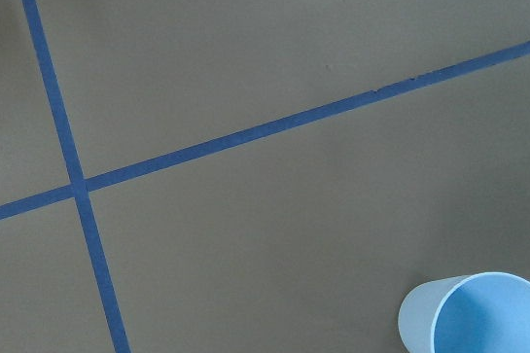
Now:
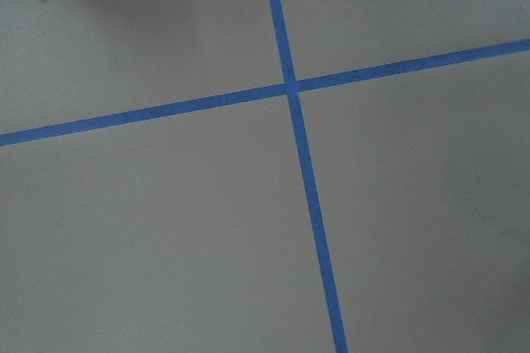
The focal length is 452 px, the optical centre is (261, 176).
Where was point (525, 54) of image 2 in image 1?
[339, 118]
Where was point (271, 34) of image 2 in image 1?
[51, 130]
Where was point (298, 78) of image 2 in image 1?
[86, 176]
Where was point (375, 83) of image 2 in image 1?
[176, 170]
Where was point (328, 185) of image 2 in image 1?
[132, 298]
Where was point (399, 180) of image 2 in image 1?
[215, 280]
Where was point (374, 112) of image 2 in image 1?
[179, 204]
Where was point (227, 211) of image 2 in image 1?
[10, 349]
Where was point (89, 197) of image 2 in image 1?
out of view
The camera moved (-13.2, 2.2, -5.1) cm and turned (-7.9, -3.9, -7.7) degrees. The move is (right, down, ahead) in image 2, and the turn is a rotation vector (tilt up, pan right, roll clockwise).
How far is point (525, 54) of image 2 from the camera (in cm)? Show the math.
Match in image 1: (339, 118)
Lens distortion: small
With the camera's turn undone = (339, 118) rotated by (7.9, 3.9, 7.7) degrees = (385, 66)
Parallax in x = 385 - 525 = -140 px
Pixels from centre = 385 - 261 = 124 px
Depth = (focal length * move right - pixels from centre * move ahead) / parallax = (452 * (-13.2) - 124 * (-5.1)) / (-140) = (-5966.4 - (-632.4)) / (-140) = -5334 / (-140) = 38.1 cm
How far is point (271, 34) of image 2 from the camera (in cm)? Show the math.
Match in image 1: (51, 130)
Lens distortion: small
With the camera's turn undone = (51, 130) rotated by (7.9, 3.9, 7.7) degrees = (94, 42)
Parallax in x = 94 - 271 = -177 px
Pixels from centre = 94 - 261 = -167 px
Depth = (focal length * move right - pixels from centre * move ahead) / parallax = (452 * (-13.2) - (-167) * (-5.1)) / (-177) = (-5966.4 - 851.7) / (-177) = -6818.1 / (-177) = 38.5 cm
